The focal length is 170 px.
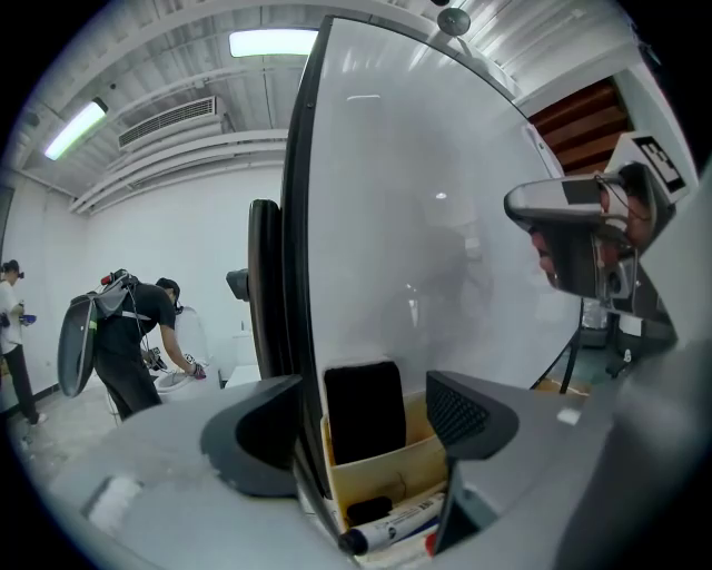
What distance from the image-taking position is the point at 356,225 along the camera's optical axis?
0.124 metres

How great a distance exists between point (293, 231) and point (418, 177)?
131 millimetres

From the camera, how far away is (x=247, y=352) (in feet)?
4.604

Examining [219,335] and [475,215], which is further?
[219,335]

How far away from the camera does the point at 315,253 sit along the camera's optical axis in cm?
11.4

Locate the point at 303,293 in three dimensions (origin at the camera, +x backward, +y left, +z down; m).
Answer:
(-0.109, 0.037, 0.004)

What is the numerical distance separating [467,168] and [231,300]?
2089 mm

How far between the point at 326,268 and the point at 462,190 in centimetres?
17.9

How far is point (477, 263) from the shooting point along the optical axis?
0.164m

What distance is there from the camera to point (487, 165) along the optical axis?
0.176 metres

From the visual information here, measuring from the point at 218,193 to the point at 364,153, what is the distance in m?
2.326

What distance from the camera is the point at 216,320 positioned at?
5.018 ft

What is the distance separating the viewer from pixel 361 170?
4.96 inches

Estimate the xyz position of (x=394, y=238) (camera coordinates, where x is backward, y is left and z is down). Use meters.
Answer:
(-0.137, -0.030, -0.041)

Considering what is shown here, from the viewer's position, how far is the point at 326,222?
0.385 feet

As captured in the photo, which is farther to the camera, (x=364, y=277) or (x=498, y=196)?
(x=498, y=196)

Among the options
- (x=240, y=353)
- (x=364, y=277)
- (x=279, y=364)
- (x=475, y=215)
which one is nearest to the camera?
(x=279, y=364)

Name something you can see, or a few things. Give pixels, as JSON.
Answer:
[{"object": "small cream open-topped box", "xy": [389, 473]}]
